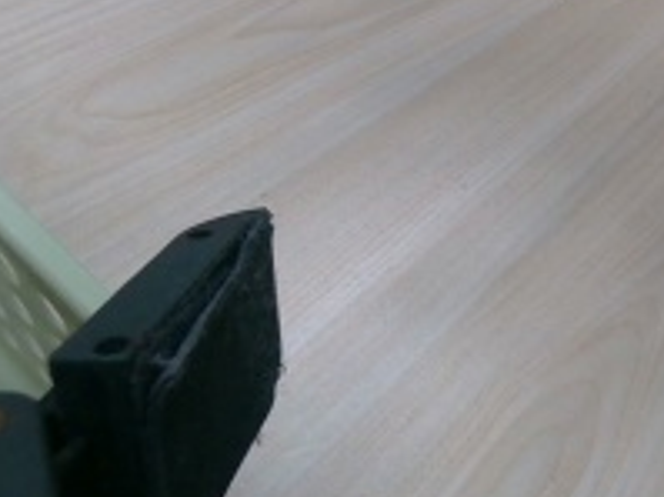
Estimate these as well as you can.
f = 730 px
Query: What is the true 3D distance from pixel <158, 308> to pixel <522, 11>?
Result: 31.4cm
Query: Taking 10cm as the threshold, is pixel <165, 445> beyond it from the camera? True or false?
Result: false
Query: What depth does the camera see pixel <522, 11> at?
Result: 34.3cm
